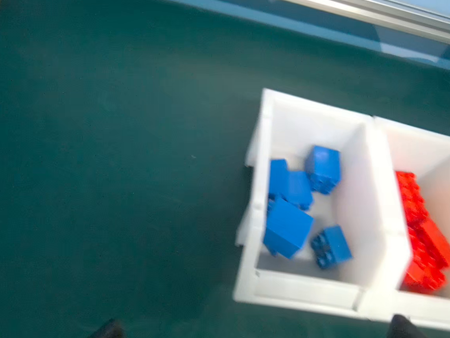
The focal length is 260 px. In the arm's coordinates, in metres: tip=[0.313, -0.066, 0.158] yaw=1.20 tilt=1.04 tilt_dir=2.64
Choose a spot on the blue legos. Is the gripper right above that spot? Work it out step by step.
Blue legos: at (290, 227)
Where the gripper would land: (212, 334)
Gap right in the picture ≈ 0.055 m
Gap up in the picture ≈ 0.072 m
Picture right, in the arm's axes = (cos(yaw), sin(yaw)) = (cos(1.20), sin(1.20)) = (0.362, 0.932)
Picture up, in the arm's axes = (-sin(yaw), cos(yaw)) = (-0.932, 0.362)
Move = gap right * picture right + gap up * picture up = 0.055 * (0.362, 0.932) + 0.072 * (-0.932, 0.362) = (-0.047, 0.077) m
New position = tip + move = (0.313, -0.066) + (-0.047, 0.077) = (0.266, 0.011) m
Length of the move = sqrt((-0.047)^2 + 0.077^2) = 0.090 m
Lined up (within 0.02 m)? 0.090 >= 0.02, so no
